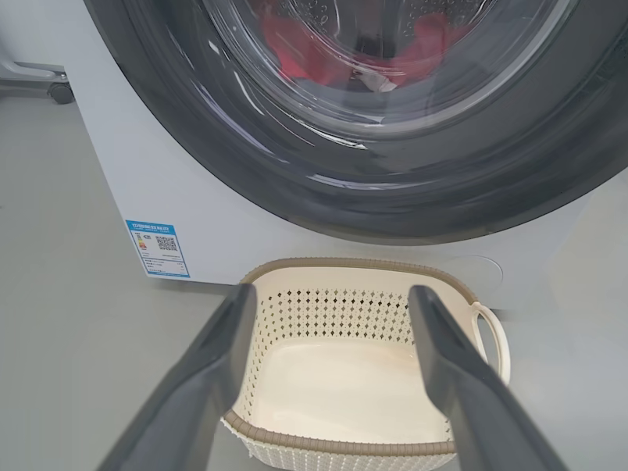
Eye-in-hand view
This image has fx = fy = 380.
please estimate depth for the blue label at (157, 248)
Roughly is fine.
570 mm
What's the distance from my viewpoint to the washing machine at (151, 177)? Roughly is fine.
486 mm
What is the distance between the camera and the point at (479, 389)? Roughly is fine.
67 mm
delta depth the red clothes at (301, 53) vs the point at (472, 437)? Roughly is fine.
344 mm
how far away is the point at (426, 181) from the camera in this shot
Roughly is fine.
381 mm
